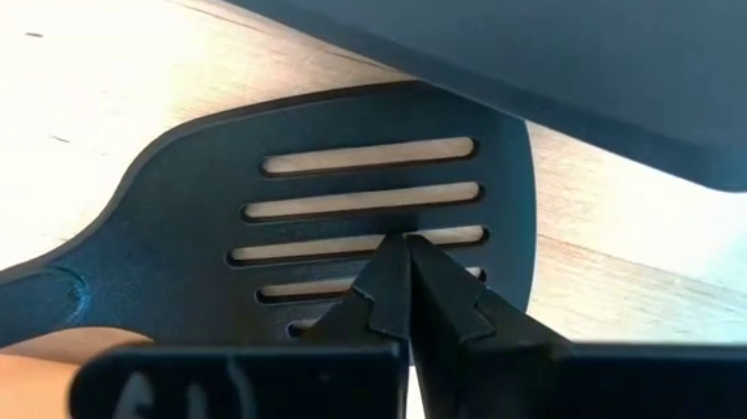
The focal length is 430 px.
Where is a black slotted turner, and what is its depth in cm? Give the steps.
Pixel: (143, 277)
Opposite edges: (47, 253), (532, 185)
Size in the image = sqrt((532 - 47)^2 + (253 - 185)^2) = 490 px
Physical size ≈ 12.1 cm
Depth = focal length * physical size / size in the image = 430 * 12.1 / 490 = 10.6 cm
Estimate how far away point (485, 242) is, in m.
0.104
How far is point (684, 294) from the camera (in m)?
0.110
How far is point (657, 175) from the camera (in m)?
0.101
